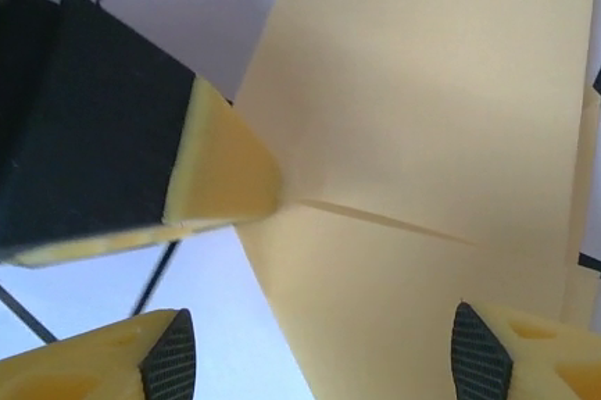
**What planar nudge makes the fingers point straight at the paper at (451, 72)? Round it.**
4 cm to the right, then 2 cm up

**How much approach distance remains between the fingertips and the paper at (451, 72)? Round it.**
9 cm

